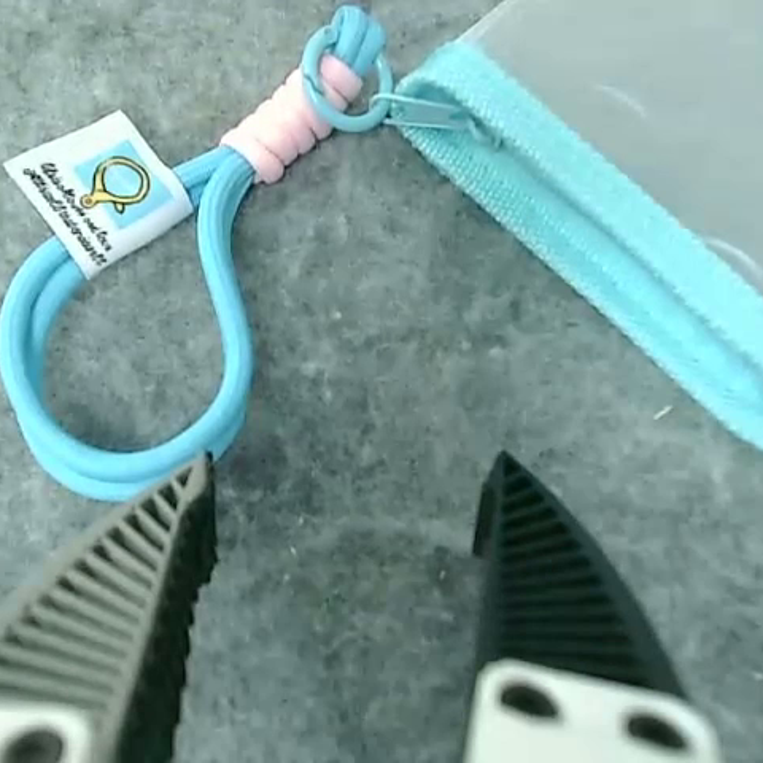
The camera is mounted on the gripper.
width of the white tag in scene (mm) = 29
